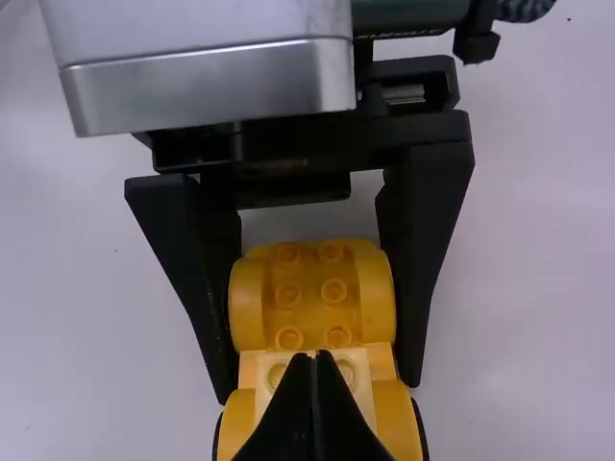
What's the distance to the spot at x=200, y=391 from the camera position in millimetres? I'd say 140 mm.
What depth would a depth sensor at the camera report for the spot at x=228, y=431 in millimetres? The camera is 103 mm from the spot at x=228, y=431.
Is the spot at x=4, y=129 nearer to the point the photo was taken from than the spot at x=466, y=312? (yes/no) No
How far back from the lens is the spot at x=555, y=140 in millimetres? 195 mm from the camera.
